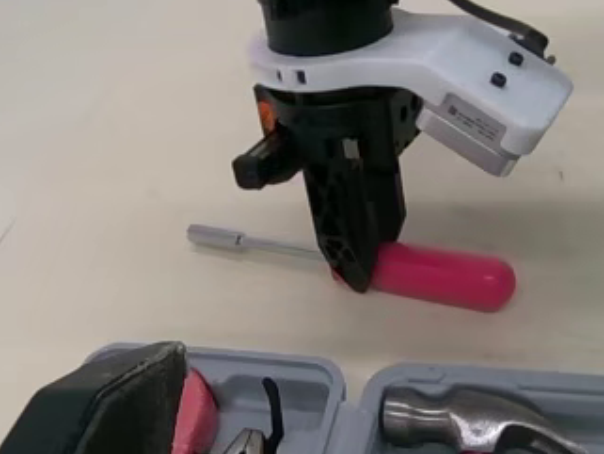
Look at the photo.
**Give me the range from the camera to the spot at pixel x=567, y=381. [meters]**
about 0.253m

**How far would I have to move to get from the spot at pixel x=567, y=381 to the spot at pixel x=364, y=230 in a straight line, in meters?**
about 0.104m

**distance from camera to the spot at pixel x=140, y=398, in meters?**
about 0.083m

**For the spot at pixel x=273, y=117 and the spot at pixel x=539, y=206, whose distance to the camera is larger?**
the spot at pixel x=539, y=206

